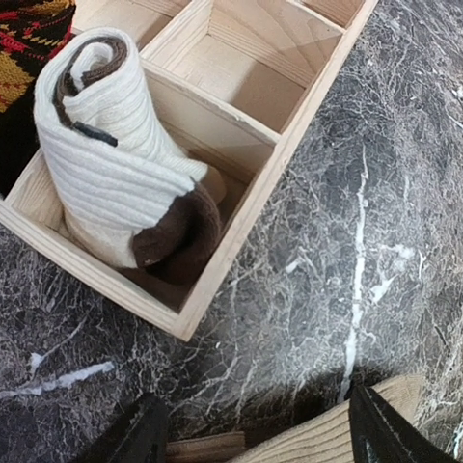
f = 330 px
> from the fingertips, is the argyle sock @ (13, 36) under 10 cm away
Answer yes or no.
no
> The wooden box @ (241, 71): how far above or below the gripper axis, as the wrist camera sees it? In cm, please.
10.1 up
> If we only count the gripper's forward direction, how far is the wooden box from the fingertips? In cm, please. Number only.
14.1
> What's the left-right separation from the fingertips to the wooden box? In cm, please.
0.9 to the left
